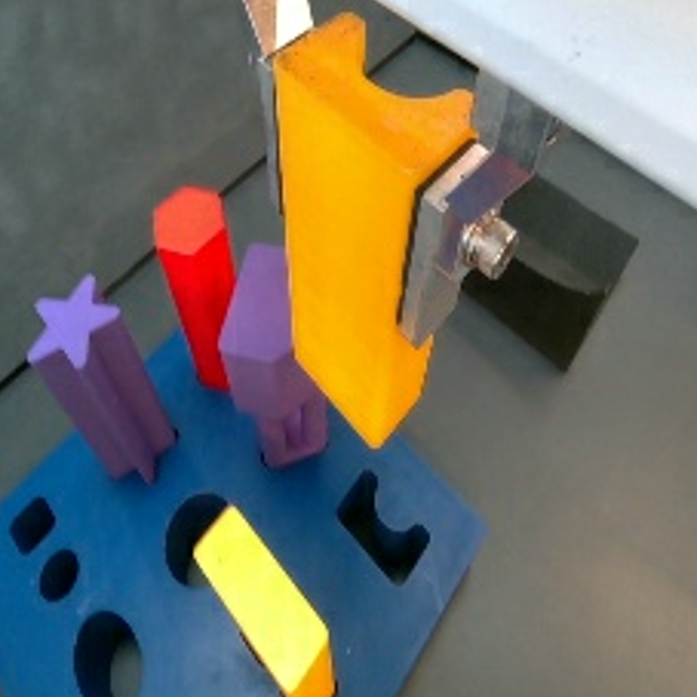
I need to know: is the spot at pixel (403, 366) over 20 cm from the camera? No
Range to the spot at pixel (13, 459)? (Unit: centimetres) 35.5 cm
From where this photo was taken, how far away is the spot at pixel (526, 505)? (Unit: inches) 13.6 in
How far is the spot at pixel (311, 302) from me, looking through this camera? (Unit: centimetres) 17.2 cm
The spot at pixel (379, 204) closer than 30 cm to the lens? Yes
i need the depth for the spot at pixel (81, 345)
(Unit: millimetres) 219 mm
